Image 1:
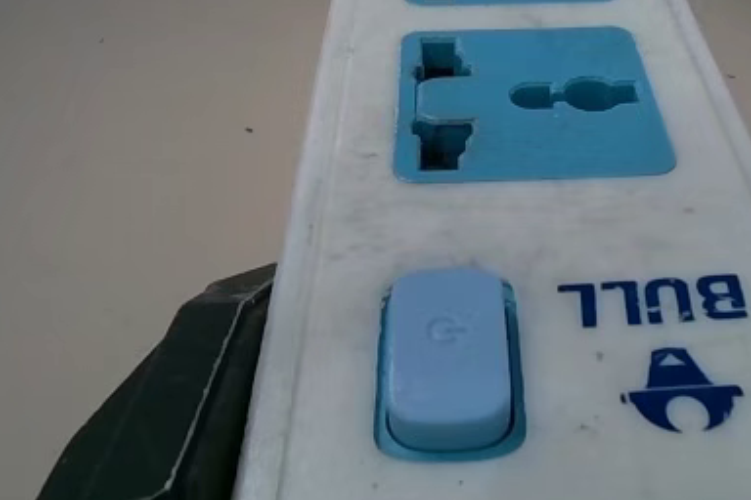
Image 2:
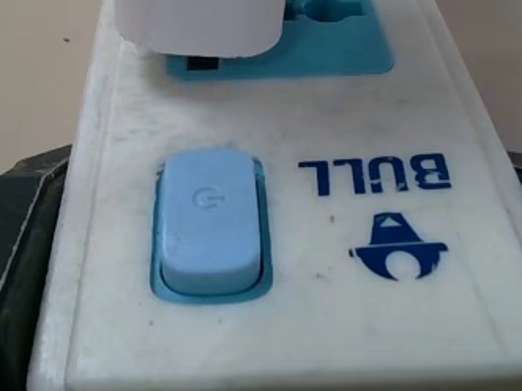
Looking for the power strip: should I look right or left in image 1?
right
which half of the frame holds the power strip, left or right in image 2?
right
